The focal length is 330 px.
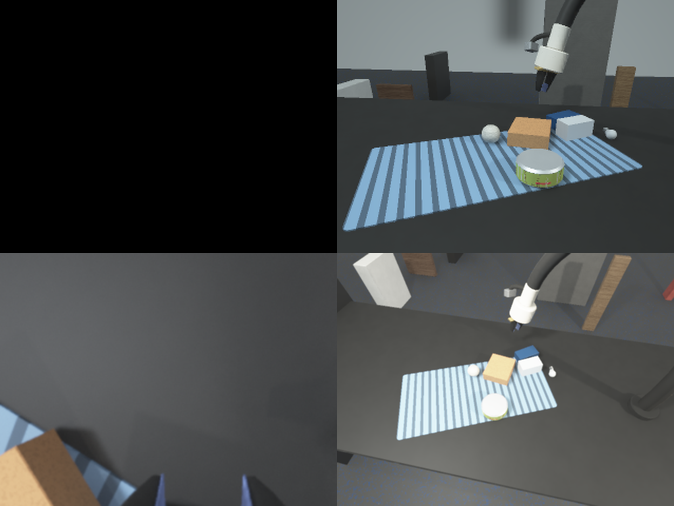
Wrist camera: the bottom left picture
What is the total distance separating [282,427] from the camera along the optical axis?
0.18m

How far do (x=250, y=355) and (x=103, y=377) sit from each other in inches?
3.64

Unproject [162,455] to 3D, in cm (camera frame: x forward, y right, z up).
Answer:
(20.6, -0.3, -4.8)

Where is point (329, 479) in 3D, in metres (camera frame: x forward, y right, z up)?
(0.176, 0.092, -0.057)

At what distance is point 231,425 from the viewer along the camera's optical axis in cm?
18.9

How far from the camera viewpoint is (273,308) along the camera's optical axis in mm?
172

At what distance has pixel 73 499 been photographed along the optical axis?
0.679ft

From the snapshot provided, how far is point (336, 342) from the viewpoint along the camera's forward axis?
0.16m

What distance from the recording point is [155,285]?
19.0 centimetres

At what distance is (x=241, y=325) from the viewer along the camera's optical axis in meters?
0.18

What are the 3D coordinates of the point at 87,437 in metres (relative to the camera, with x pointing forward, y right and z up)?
(0.221, -0.053, -0.039)

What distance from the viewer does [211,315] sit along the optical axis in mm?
183

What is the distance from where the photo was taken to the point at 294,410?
0.579 feet
